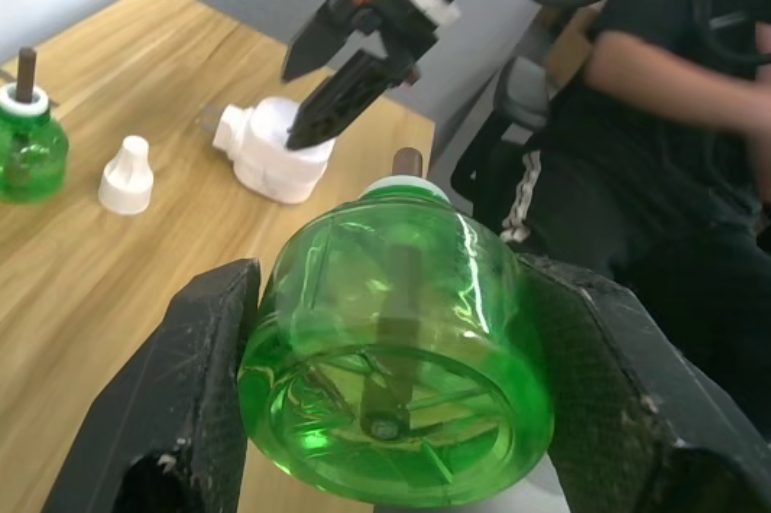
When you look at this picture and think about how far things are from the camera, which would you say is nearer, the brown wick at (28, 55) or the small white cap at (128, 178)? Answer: The brown wick
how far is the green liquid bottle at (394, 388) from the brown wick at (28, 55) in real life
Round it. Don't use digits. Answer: Twenty-three centimetres
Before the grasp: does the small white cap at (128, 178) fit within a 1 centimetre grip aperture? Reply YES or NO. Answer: NO
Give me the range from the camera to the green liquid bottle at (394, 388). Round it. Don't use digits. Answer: Eight centimetres
